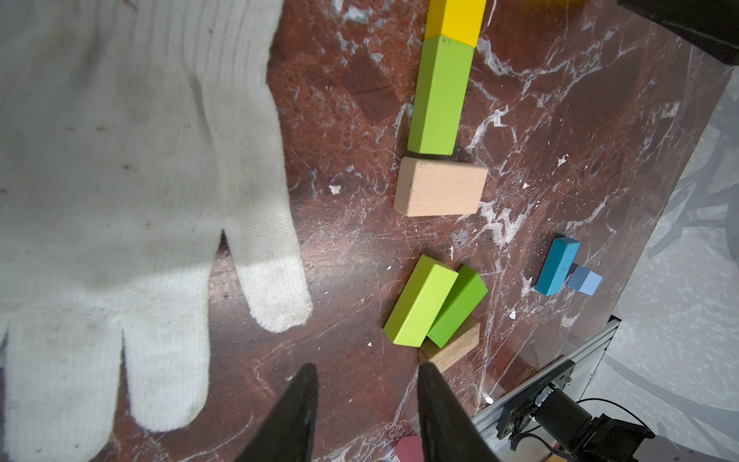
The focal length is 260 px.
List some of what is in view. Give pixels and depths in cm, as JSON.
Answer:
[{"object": "white glove", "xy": [120, 159], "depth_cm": 8.5}]

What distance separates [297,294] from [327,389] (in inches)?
3.46

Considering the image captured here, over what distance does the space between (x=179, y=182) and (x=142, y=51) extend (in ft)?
0.125

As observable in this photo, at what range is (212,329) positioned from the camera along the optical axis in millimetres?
126

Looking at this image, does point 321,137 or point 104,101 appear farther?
point 321,137

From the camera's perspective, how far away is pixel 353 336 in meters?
0.178

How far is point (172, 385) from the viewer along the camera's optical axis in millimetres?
121

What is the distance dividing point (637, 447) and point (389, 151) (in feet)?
1.554

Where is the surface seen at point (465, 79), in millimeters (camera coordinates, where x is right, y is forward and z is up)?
(51, 134, 73)

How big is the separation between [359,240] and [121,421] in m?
0.139

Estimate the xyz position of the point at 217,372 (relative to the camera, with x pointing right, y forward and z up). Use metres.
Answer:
(-0.079, 0.136, -0.070)

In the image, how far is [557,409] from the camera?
0.403m

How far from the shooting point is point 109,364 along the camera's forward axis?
104mm

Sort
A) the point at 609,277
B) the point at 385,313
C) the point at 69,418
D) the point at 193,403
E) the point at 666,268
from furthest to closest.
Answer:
the point at 666,268, the point at 609,277, the point at 385,313, the point at 193,403, the point at 69,418

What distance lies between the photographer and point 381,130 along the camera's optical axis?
13.5cm

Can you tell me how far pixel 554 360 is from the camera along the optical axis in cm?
43.6

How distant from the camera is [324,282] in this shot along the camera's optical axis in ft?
0.492

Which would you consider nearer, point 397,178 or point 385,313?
point 397,178
